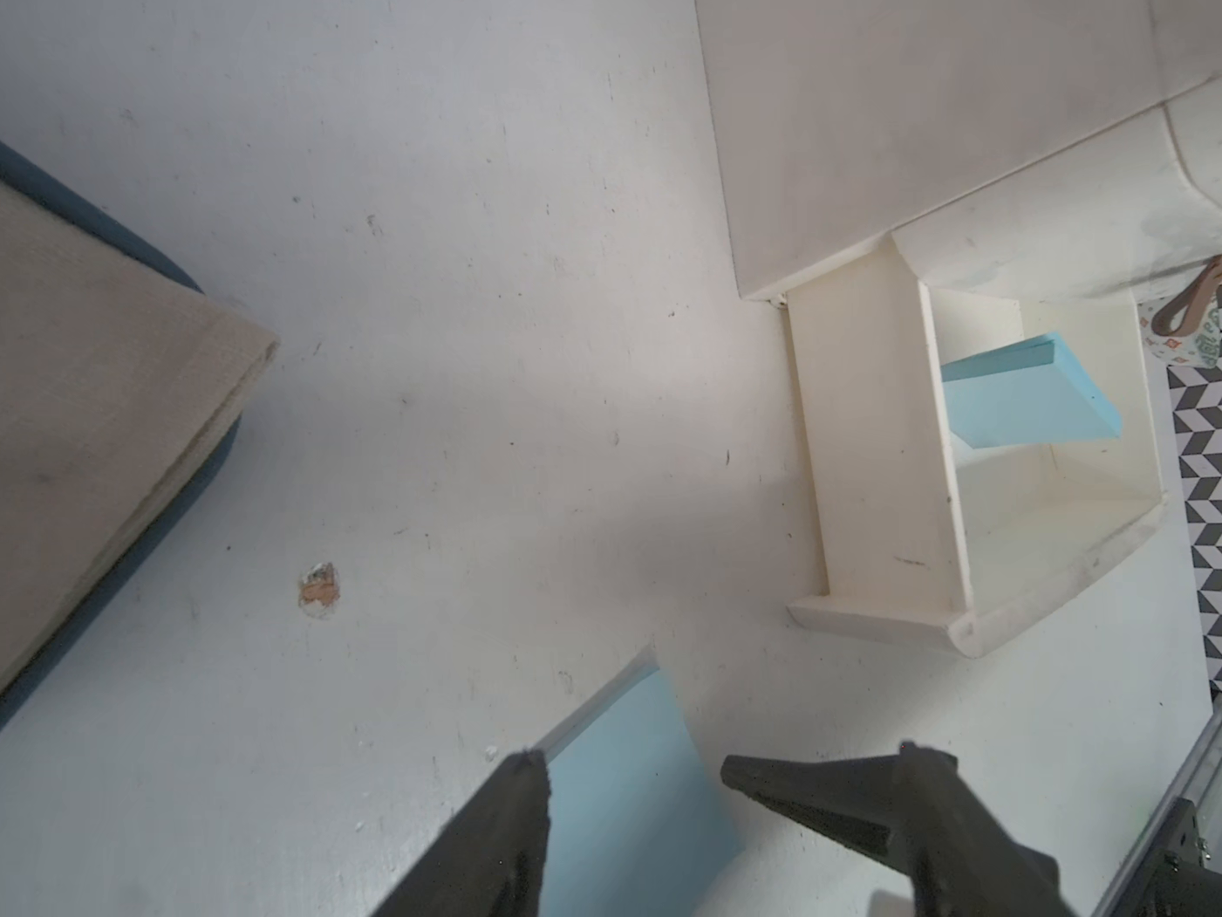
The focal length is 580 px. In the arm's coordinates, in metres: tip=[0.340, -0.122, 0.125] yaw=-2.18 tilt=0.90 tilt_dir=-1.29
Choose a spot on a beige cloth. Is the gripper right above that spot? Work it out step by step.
Beige cloth: at (29, 384)
Where the gripper would land: (481, 664)
Gap right in the picture: about -0.100 m
Gap up in the picture: about 0.064 m
Picture right, in the arm's axes = (cos(yaw), sin(yaw)) = (cos(-2.18), sin(-2.18)) = (-0.572, -0.820)
Picture up, in the arm's axes = (-sin(yaw), cos(yaw)) = (0.820, -0.572)
Move = gap right * picture right + gap up * picture up = -0.100 * (-0.572, -0.820) + 0.064 * (0.820, -0.572) = (0.110, 0.045) m
New position = tip + move = (0.340, -0.122) + (0.110, 0.045) = (0.450, -0.077) m
Length of the move = sqrt(0.110^2 + 0.045^2) = 0.119 m
Lined up (within 0.02 m)? 0.119 >= 0.02, so no
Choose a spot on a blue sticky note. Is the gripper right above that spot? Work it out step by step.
Blue sticky note: at (645, 842)
Where the gripper would land: (481, 664)
Gap right in the picture: about 0.062 m
Gap up in the picture: about -0.062 m
Picture right, in the arm's axes = (cos(yaw), sin(yaw)) = (cos(-2.18), sin(-2.18)) = (-0.572, -0.820)
Picture up, in the arm's axes = (-sin(yaw), cos(yaw)) = (0.820, -0.572)
Move = gap right * picture right + gap up * picture up = 0.062 * (-0.572, -0.820) + (-0.062) * (0.820, -0.572) = (-0.086, -0.015) m
New position = tip + move = (0.340, -0.122) + (-0.086, -0.015) = (0.254, -0.137) m
Length of the move = sqrt((-0.086)^2 + (-0.015)^2) = 0.087 m
Lined up (within 0.02 m)? 0.087 >= 0.02, so no
